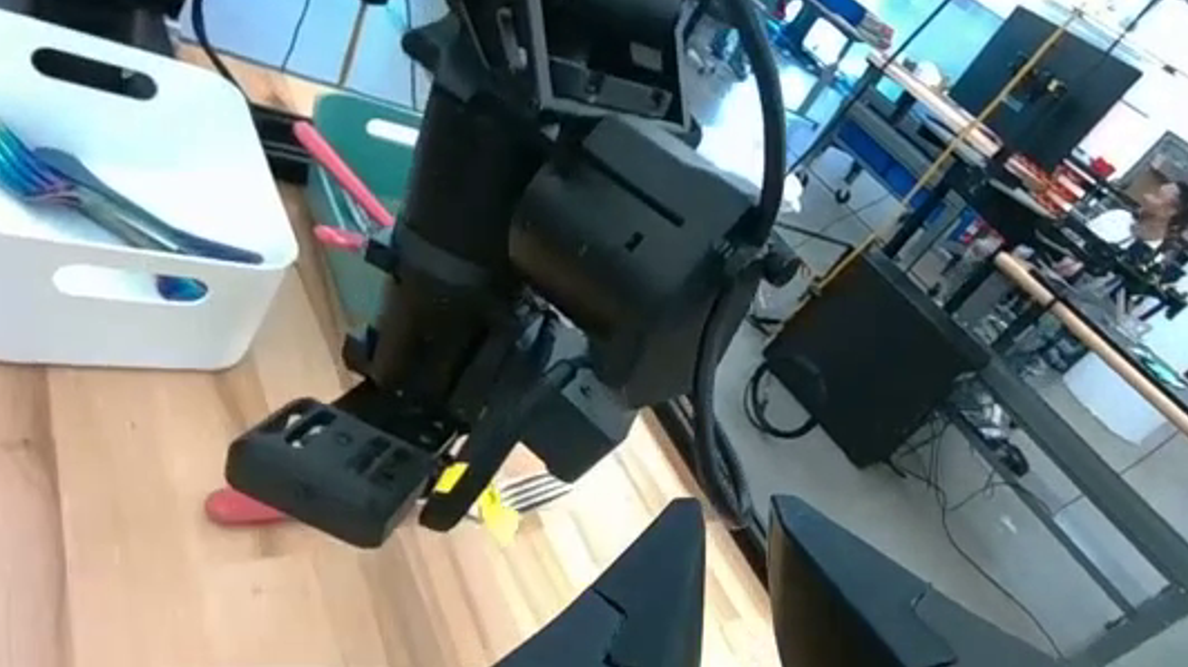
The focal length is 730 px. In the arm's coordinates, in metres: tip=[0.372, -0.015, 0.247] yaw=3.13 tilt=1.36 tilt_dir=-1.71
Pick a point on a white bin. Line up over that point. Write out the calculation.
White bin: pixel (65, 306)
Where the gripper would land: below the image
Gap right in the image ≈ -0.205 m
Gap up in the image ≈ 0.205 m
Image right, in the arm's axes = (cos(yaw), sin(yaw)) = (cos(3.13), sin(3.13)) = (-1.000, 0.012)
Image up, in the arm's axes = (-sin(yaw), cos(yaw)) = (-0.012, -1.000)
Move = gap right * image right + gap up * image up = -0.205 * (-1.000, 0.012) + 0.205 * (-0.012, -1.000) = (0.203, -0.207) m
New position = tip + move = (0.372, -0.015) + (0.203, -0.207) = (0.575, -0.222) m
Distance to move = sqrt(0.203^2 + (-0.207)^2) = 0.290 m
Already lined up (within 0.02 m)? 0.290 >= 0.02, so no
